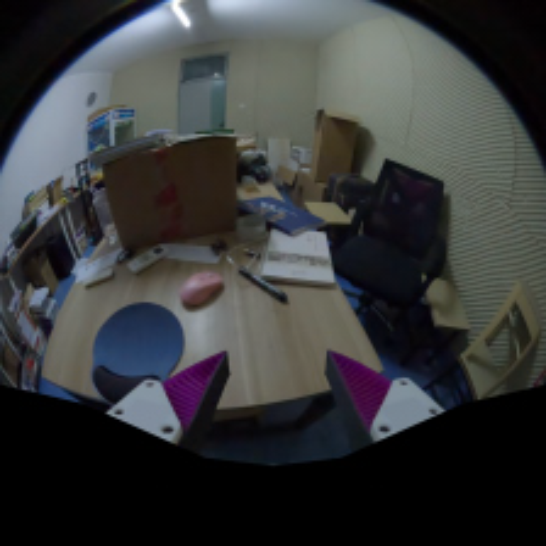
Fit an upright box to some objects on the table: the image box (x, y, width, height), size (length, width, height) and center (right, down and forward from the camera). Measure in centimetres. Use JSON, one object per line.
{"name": "pink computer mouse", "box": [180, 271, 44, 36], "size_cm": [10.2, 6.0, 3.2], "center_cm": [-16.1, 3.4, 46.0]}

